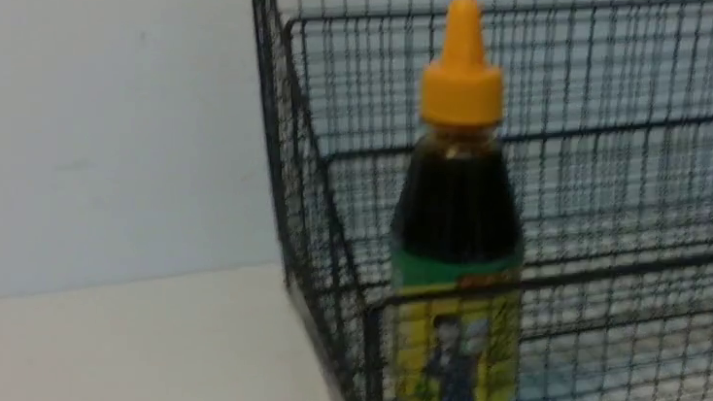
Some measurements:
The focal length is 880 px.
From the viewpoint of this photo, the spot at column 87, row 29 is 52.0cm away.
Out of the spot at column 131, row 381 and the spot at column 494, row 59, closest to the camera is the spot at column 131, row 381.
The spot at column 79, row 217 sits 56.2cm from the camera.
Between the spot at column 194, row 400 and the spot at column 225, row 298, the object deeper in the scene is the spot at column 225, row 298.
In camera coordinates, the spot at column 209, row 165 has a depth of 56.9cm.
